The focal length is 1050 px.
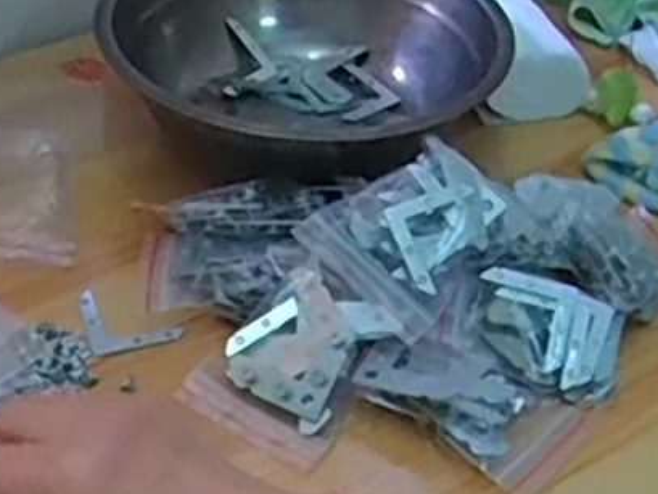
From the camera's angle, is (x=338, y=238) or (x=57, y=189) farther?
(x=57, y=189)

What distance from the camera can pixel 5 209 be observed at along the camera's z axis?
52.1 centimetres

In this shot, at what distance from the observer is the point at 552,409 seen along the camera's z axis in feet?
1.493

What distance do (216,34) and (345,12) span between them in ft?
0.266

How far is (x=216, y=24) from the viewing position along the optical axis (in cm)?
64.0

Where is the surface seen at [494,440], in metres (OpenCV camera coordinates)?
(0.067, 0.078, 0.421)

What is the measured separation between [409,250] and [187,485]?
0.171 m

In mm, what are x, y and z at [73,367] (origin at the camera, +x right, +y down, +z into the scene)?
(-111, 53, 449)

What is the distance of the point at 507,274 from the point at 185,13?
26.8 centimetres

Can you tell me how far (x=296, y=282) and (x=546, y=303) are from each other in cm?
11.2

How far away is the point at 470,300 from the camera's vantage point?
46.5 centimetres

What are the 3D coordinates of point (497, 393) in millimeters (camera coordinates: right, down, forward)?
(70, 62, 436)

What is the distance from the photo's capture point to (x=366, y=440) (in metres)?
0.451

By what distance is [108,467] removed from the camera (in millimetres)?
312

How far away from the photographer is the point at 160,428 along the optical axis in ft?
1.097

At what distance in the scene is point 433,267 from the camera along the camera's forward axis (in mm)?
452

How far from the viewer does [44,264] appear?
50.0 cm

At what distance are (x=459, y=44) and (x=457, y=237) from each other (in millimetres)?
187

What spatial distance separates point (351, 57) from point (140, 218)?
0.623ft
